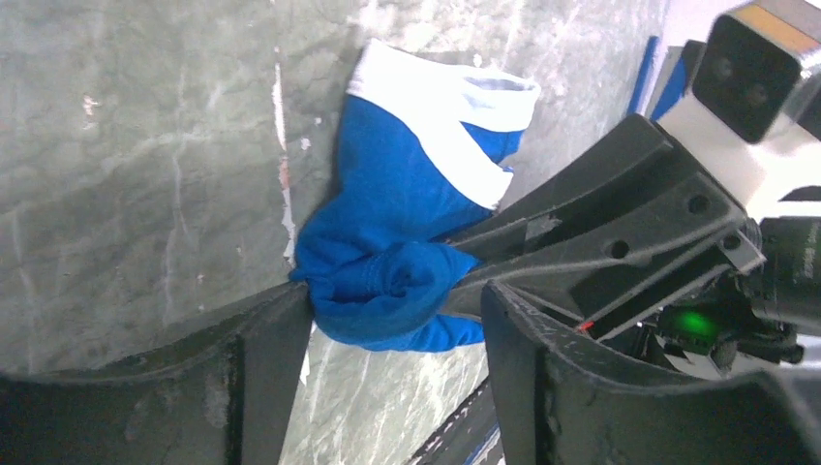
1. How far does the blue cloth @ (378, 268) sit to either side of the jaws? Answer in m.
Left by 0.005 metres
